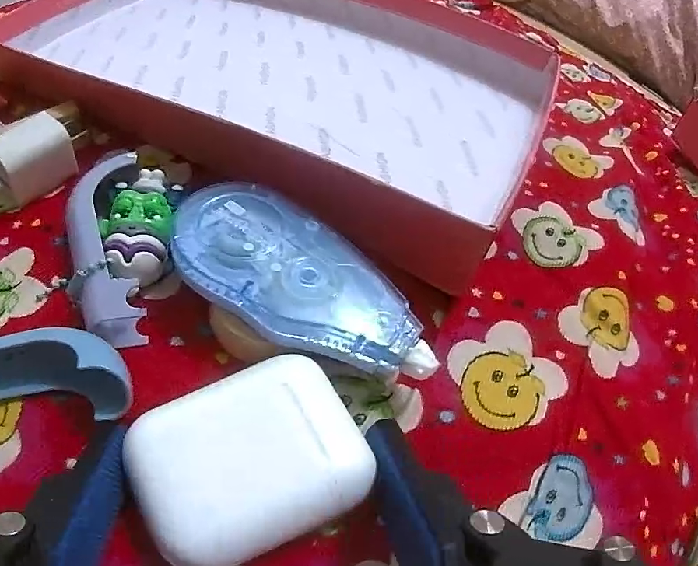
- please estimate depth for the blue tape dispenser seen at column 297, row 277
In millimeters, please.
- 129 mm.
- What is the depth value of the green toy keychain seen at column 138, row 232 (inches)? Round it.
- 5 in from the camera.
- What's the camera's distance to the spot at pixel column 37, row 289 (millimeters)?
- Maybe 131 mm.
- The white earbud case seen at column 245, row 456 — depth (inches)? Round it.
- 4 in.
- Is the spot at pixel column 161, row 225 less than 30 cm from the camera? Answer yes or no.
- yes
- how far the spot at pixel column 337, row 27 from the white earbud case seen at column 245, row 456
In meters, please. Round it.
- I'd say 0.26 m.
